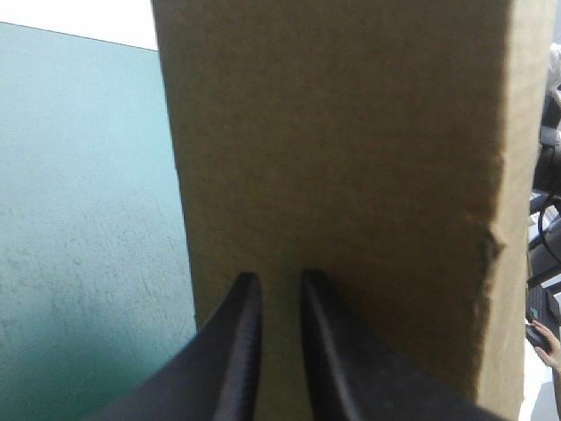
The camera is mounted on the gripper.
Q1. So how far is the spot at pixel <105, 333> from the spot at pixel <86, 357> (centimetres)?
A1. 2.9 centimetres

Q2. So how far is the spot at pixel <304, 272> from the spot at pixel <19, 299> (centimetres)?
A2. 39.2 centimetres

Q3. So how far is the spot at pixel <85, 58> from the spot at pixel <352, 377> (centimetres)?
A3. 68.4 centimetres

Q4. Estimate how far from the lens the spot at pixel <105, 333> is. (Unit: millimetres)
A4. 449 millimetres

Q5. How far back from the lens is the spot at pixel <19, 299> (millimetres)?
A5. 413 millimetres

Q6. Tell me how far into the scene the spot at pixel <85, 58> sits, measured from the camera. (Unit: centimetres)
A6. 63.5 centimetres

